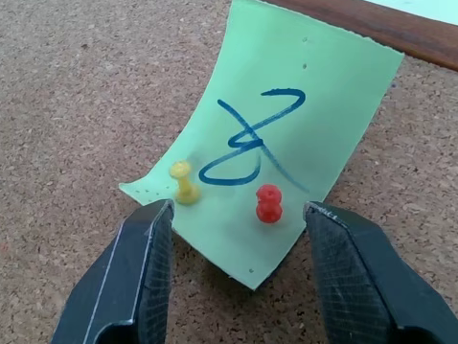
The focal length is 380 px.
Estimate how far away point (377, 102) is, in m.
0.115
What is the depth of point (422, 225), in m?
0.106
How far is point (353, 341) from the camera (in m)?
0.067
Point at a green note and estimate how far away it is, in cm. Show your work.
Location: (280, 149)
Edges: (191, 244), (323, 23)
Size in pixels = √((323 − 191)² + (244 − 23)²) = 257 px
Physical size ≈ 8.0 cm
Distance = focal length × physical size ÷ size in pixels = 380 × 8.0 ÷ 257 = 11.8 cm
